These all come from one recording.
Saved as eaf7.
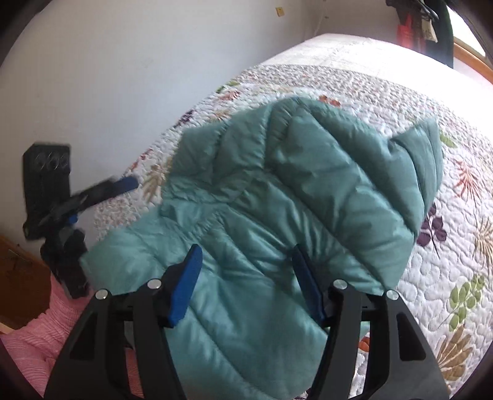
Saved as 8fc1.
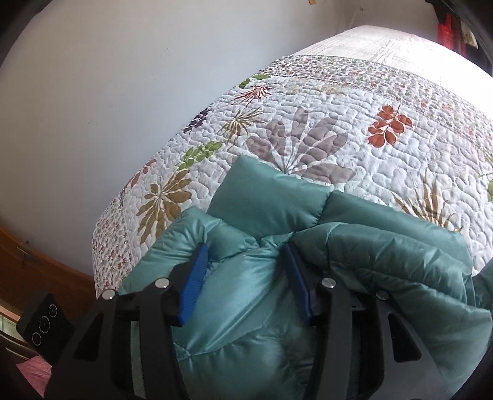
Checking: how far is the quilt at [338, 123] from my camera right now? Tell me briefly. About 24.4 cm.
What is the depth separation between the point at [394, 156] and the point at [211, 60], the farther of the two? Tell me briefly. 61.5 cm behind.
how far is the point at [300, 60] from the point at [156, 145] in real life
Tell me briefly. Estimated: 82.0 cm.
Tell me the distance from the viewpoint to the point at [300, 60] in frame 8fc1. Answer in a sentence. The point at [300, 60] in frame 8fc1 sits about 42.8 cm away.
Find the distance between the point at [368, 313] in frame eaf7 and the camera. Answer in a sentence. The depth is 6.1 cm.
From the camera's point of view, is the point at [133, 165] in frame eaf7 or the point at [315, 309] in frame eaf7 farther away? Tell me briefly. The point at [133, 165] in frame eaf7, by depth.
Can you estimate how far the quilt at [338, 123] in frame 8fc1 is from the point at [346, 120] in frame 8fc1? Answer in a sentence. My estimate is 1.5 cm.
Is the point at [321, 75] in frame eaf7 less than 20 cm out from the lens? No
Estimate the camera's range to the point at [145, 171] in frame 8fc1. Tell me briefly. Roughly 39.5 cm from the viewpoint.
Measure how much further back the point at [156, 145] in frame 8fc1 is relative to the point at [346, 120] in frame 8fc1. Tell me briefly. Just about 67.2 cm.
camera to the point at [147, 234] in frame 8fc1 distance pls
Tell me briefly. Close to 27.9 cm.
